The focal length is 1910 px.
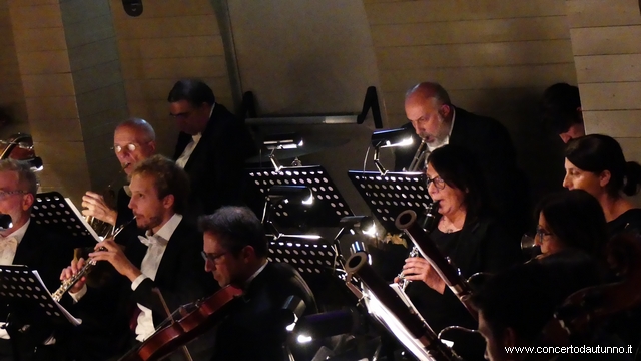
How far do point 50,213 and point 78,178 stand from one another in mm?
3203

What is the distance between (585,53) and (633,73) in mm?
259

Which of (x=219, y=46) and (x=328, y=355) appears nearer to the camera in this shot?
(x=328, y=355)

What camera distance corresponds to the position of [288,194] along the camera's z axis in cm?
908

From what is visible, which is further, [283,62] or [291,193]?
[283,62]

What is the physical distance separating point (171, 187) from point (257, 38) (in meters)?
4.80

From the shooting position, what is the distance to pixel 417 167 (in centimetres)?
993

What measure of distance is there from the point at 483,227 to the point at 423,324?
1846 mm

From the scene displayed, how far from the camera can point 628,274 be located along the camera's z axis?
177 inches

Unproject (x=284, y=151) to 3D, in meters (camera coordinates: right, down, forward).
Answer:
(-0.23, -0.18, 12.34)

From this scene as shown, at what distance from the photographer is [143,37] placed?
44.5ft

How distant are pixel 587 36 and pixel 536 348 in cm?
467

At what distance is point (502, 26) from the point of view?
1096 centimetres

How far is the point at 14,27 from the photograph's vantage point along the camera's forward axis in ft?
42.1

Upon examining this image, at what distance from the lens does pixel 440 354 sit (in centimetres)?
554

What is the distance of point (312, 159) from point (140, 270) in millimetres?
4875

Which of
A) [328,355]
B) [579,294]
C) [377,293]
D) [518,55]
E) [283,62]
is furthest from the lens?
[283,62]

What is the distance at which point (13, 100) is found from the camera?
49.2 ft

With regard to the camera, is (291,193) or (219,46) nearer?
(291,193)

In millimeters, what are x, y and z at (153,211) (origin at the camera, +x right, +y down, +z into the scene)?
(-737, 135, 8445)

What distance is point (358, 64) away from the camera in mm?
12578

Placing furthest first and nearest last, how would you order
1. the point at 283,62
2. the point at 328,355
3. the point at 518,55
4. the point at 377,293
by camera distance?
the point at 283,62
the point at 518,55
the point at 328,355
the point at 377,293

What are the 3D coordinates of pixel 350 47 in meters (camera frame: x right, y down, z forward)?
(0.19, -0.87, 12.56)
